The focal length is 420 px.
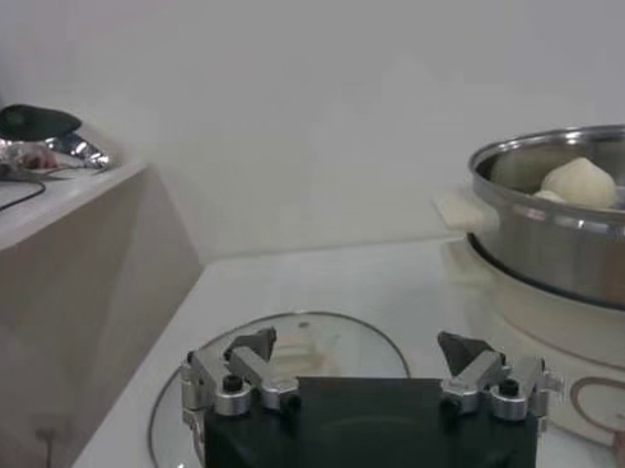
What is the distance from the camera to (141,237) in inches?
32.14

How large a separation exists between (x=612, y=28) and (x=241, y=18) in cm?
55.8

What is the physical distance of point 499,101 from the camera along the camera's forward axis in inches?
25.69

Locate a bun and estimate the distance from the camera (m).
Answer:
[579, 182], 0.425 m

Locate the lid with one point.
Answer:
(317, 350)

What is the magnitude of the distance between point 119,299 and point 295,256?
1.279 feet

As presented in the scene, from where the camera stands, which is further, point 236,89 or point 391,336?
point 236,89

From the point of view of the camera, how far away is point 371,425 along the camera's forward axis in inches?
5.25

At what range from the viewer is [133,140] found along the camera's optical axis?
2.446 ft

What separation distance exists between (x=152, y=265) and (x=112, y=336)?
0.205 metres

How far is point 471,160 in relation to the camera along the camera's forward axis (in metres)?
0.408

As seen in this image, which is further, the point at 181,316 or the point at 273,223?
the point at 273,223

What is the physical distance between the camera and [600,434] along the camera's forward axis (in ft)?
1.062

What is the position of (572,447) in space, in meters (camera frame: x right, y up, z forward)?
(0.226, -0.185, 0.344)

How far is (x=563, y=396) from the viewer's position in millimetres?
333

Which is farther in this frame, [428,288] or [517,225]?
[428,288]

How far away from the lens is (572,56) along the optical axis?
610 millimetres

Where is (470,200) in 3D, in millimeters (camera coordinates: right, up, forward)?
(143, 30, 368)

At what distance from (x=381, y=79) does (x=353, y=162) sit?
5.56 inches
